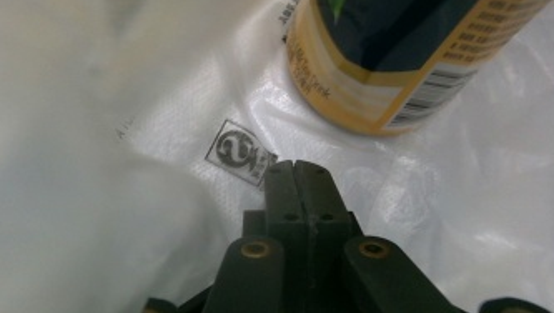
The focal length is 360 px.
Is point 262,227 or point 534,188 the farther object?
point 534,188

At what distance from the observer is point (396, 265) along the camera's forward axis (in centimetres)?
6.6

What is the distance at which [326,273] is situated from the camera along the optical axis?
0.258 feet

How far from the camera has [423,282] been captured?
61 millimetres

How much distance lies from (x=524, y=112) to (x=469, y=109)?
2.3 cm

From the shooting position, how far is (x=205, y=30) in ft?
0.49

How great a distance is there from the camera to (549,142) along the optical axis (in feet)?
0.50

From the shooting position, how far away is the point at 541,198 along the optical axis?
145 millimetres

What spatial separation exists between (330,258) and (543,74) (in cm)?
14.2

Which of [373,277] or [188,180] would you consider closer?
[373,277]

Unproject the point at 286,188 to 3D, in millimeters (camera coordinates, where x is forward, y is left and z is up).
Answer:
(91, -2, -8)

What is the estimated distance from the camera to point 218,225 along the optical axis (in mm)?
126

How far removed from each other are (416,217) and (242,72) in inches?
3.48

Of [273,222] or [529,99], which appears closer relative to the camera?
[273,222]

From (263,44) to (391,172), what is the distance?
0.07m

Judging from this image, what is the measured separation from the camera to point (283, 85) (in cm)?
14.4

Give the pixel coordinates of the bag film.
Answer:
(32, 135)

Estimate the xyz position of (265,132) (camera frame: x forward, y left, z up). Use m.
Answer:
(0.142, 0.005, 0.009)

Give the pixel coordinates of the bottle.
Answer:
[406, 44]
